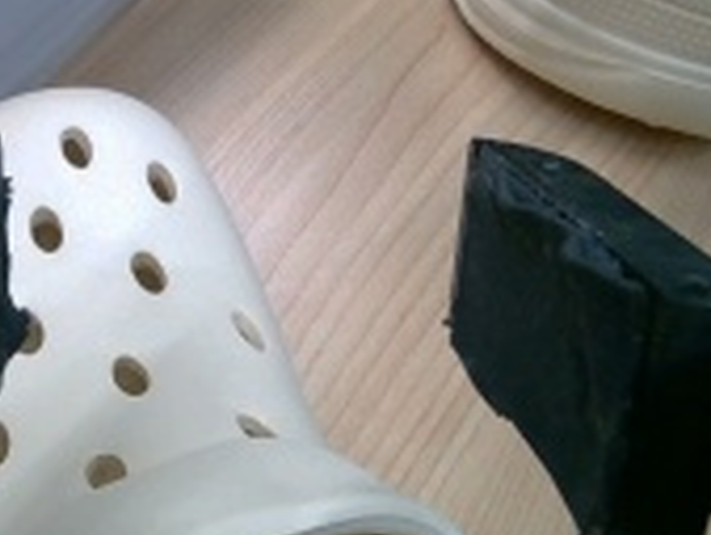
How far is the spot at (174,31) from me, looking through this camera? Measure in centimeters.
That's 28.9 cm.
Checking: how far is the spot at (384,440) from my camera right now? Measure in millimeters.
239 mm from the camera.
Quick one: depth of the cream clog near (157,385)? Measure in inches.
Depth: 5.9 in.
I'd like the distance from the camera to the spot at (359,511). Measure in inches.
Looks like 4.6 in.
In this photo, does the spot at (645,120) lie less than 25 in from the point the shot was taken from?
yes
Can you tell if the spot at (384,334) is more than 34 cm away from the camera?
no
